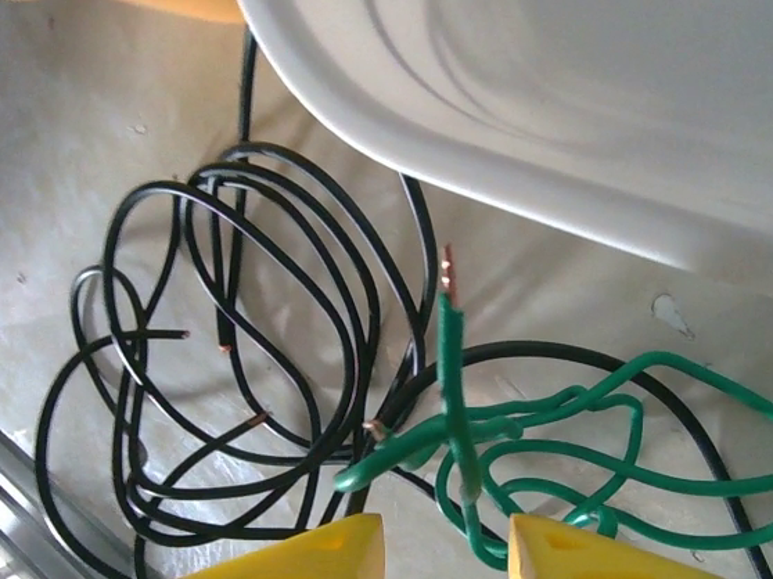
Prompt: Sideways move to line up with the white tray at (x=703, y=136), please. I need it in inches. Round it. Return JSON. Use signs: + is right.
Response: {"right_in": 2}

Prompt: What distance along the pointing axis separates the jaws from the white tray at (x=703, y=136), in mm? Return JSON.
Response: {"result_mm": 47}

